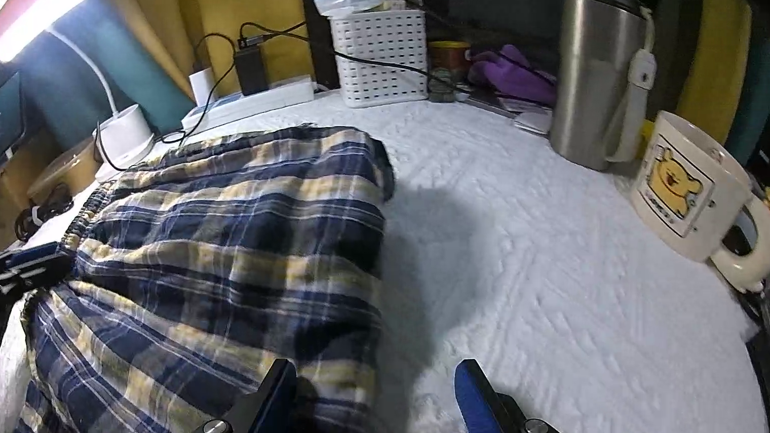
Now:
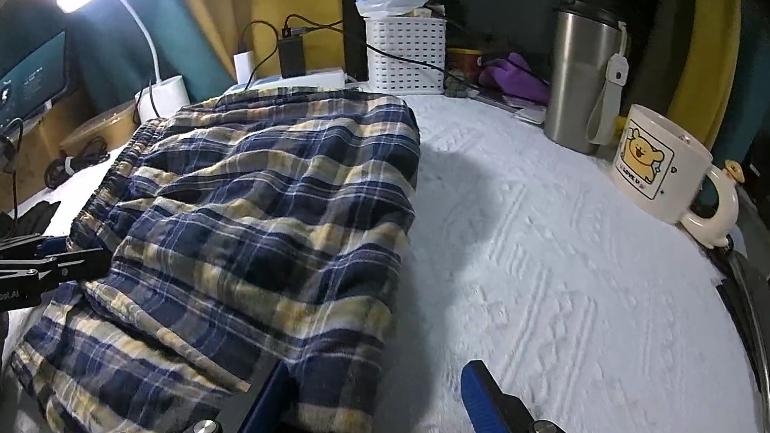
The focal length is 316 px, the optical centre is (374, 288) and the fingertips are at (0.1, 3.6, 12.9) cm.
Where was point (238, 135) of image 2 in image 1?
[171, 198]
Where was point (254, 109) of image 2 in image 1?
[192, 162]
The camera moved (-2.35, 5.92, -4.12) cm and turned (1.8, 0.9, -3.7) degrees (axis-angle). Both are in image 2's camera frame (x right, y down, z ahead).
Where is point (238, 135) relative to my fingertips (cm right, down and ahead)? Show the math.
Match in image 1: (171, 198)
Lens distortion: too large to triangulate
Depth by eye ≈ 18.4 cm
Right of the camera ≈ -9.4 cm
Down from the camera ≈ -10.5 cm
Offset = (right, down, depth) - fingertips = (-9.4, -10.5, 18.4) - (0.1, 3.6, 12.9) = (-9.5, -14.1, 5.5) cm
Between the fingers? no
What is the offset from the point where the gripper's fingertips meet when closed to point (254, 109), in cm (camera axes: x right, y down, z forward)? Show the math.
Match in image 1: (192, 162)
Lens distortion: too large to triangulate
Depth by eye ≈ 19.5 cm
Right of the camera ≈ -9.0 cm
Down from the camera ≈ -13.4 cm
Offset = (right, down, depth) - fingertips = (-9.0, -13.4, 19.5) - (0.1, 3.6, 12.9) = (-9.1, -17.0, 6.6) cm
Between the fingers? no
